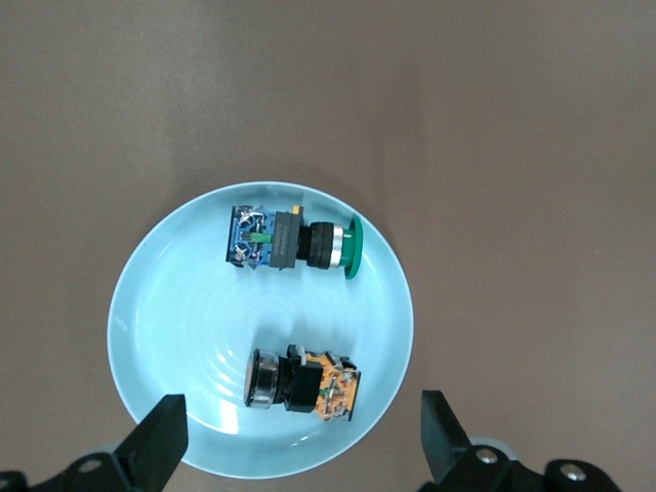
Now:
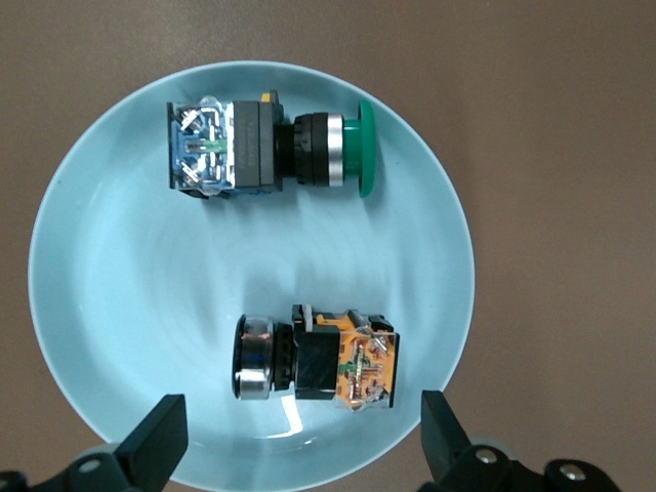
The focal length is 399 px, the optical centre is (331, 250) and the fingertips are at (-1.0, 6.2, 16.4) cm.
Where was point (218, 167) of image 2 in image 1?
[259, 251]
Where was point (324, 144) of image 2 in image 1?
[330, 244]
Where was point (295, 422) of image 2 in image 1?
[282, 427]
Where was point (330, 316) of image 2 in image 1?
[313, 354]
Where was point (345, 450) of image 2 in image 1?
[313, 450]
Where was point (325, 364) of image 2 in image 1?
[311, 388]
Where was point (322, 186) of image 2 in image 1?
[323, 269]
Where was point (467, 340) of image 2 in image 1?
[403, 380]
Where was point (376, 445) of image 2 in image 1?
[335, 448]
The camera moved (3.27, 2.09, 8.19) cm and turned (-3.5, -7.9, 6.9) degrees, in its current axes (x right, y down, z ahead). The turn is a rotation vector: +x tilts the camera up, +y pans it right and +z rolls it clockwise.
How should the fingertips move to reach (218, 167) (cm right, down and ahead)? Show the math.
Match in image 1: (259, 251)
Lens distortion: small
With the camera's turn undone = (259, 251) rotated by (3.5, 7.9, -6.9) degrees = (314, 232)
Shift in x = 314 − 218 = 96 px
Pixels from centre = 314 − 331 = -17 px
Depth = (focal length × move right − pixels from centre × move ahead) / shift = (399 × 3.27 − (-17) × 8.19) / 96 = (1304.73 − (-139.23)) / 96 = 1443.96 / 96 = 15.0 cm
Right of the camera = (x − centre x) × depth / focal length = (218 − 331) × 15.0 / 399 = -4.2 cm
Down from the camera = (y − centre y) × depth / focal length = (167 − 250) × 15.0 / 399 = -3.1 cm
Offset = (right, down, depth) − fingertips = (-4.2, -3.1, 15.0) − (-1.0, 6.2, 16.4) = (-3.2, -9.3, -1.4) cm
Would closing now pinch that exact spot? no
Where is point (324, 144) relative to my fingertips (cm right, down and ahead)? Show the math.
Match in image 1: (330, 244)
Lens distortion: small
With the camera's turn undone = (330, 244) rotated by (3.5, 7.9, -6.9) degrees = (383, 216)
Shift in y = 216 − 144 = 72 px
Pixels from centre = 216 − 250 = -34 px
Depth = (focal length × move down − pixels from centre × move ahead) / shift = (399 × 2.09 − (-34) × 8.19) / 72 = (833.91 − (-278.46)) / 72 = 1112.37 / 72 = 15.4 cm
Right of the camera = (x − centre x) × depth / focal length = (324 − 331) × 15.4 / 399 = -0.3 cm
Down from the camera = (y − centre y) × depth / focal length = (144 − 250) × 15.4 / 399 = -4.1 cm
Offset = (right, down, depth) − fingertips = (-0.3, -4.1, 15.4) − (-1.0, 6.2, 16.4) = (0.7, -10.3, -1.0) cm
Would closing now pinch that exact spot? no
